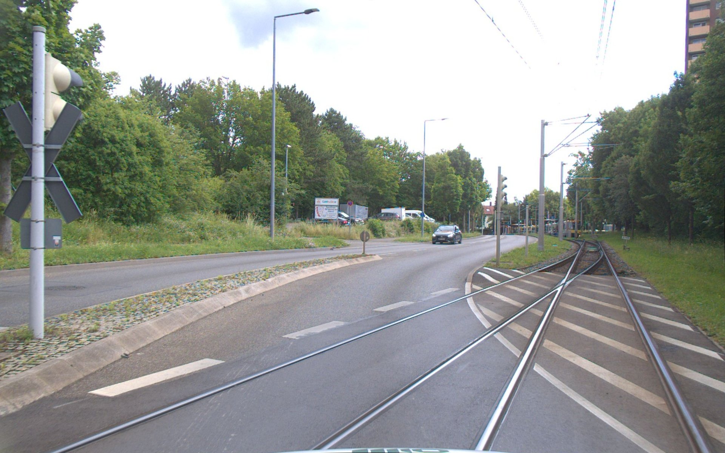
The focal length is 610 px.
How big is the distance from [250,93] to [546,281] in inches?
2049

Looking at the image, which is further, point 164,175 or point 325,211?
point 325,211

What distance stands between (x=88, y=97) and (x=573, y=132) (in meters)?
25.8

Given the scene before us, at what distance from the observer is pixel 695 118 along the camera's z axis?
22.7 m

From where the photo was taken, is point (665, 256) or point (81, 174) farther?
point (665, 256)

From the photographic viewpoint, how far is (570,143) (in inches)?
1354

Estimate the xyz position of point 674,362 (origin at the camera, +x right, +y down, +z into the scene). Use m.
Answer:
(3.54, 1.54, 7.05)

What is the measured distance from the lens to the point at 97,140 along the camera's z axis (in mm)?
26722

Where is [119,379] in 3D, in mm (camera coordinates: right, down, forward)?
(-2287, 1374, 5601)

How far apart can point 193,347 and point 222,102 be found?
58.3m

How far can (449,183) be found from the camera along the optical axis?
61602 millimetres

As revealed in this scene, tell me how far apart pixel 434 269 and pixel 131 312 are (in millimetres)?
13809

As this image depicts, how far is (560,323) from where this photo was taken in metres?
9.82

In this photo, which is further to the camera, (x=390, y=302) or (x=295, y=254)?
(x=295, y=254)

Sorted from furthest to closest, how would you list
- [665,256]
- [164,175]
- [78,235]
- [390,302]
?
[665,256] → [164,175] → [78,235] → [390,302]

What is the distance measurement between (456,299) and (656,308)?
12.6ft

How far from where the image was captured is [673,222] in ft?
185

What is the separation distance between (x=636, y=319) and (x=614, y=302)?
2.33m

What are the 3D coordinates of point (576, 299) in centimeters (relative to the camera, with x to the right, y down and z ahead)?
(449, 157, 1318)

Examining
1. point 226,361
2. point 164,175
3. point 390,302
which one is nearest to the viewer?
point 226,361

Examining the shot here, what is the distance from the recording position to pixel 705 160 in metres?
23.0

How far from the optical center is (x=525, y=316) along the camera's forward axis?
1040 cm

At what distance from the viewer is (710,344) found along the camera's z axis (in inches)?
323
